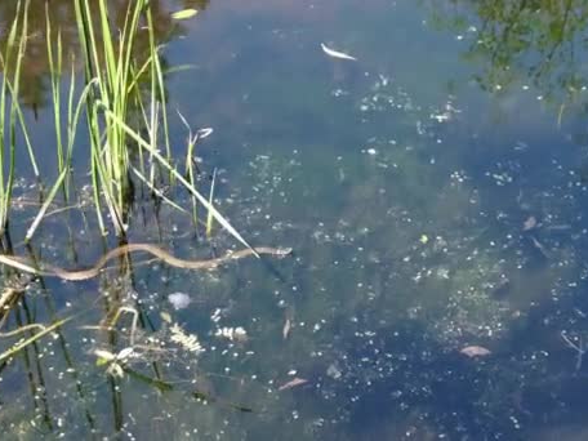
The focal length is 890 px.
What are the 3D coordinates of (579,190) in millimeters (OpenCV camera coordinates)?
(1031, -109, 3230)

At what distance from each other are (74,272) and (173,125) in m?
0.90

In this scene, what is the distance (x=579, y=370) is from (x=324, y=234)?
0.94 meters

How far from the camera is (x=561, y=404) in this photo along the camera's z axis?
99.3 inches

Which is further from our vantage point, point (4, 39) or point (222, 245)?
point (4, 39)

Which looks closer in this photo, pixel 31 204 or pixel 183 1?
pixel 31 204

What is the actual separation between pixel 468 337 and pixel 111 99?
1.35m

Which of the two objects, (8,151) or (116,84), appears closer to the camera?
(116,84)

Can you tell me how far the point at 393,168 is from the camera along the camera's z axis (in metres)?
3.34

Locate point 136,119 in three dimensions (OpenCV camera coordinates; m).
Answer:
(-0.63, -0.40, 3.51)

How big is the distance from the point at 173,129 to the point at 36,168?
628 millimetres

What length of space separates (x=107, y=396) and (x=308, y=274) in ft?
2.53

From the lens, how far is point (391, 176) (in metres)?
3.30

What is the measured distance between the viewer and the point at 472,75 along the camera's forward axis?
12.5 ft

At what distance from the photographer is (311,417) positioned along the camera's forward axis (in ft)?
8.12

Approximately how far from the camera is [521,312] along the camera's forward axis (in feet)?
9.14

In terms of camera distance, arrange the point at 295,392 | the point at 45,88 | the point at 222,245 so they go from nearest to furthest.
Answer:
the point at 295,392, the point at 222,245, the point at 45,88

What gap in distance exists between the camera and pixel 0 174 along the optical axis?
108 inches

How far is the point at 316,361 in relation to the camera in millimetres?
2629

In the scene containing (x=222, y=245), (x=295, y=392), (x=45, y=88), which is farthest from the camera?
(x=45, y=88)

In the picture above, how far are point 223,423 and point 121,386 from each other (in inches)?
13.0

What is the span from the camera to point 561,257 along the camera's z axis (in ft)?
9.70

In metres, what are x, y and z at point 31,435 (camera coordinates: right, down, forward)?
(-0.72, 0.59, 2.40)
